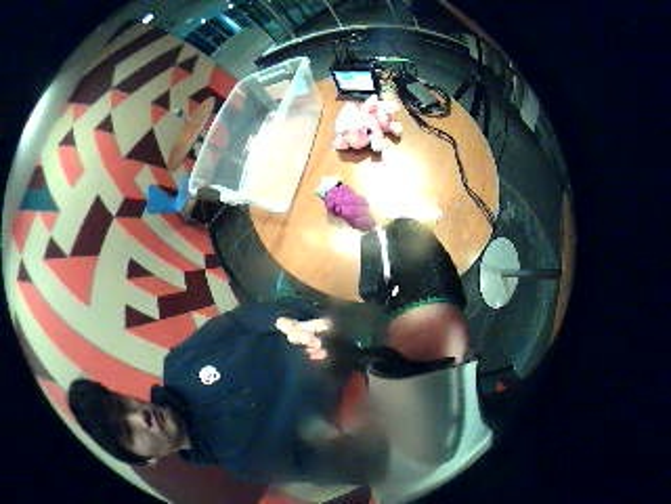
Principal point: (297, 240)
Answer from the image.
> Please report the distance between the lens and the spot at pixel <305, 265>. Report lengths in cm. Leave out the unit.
41.0
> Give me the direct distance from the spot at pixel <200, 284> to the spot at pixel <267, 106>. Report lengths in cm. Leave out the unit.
172.6
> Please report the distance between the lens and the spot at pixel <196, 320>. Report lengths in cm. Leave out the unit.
113.3
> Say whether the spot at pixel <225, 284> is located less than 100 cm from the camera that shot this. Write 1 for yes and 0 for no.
0
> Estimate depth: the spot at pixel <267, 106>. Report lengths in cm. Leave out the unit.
51.8
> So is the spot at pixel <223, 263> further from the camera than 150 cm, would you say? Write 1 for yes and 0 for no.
1
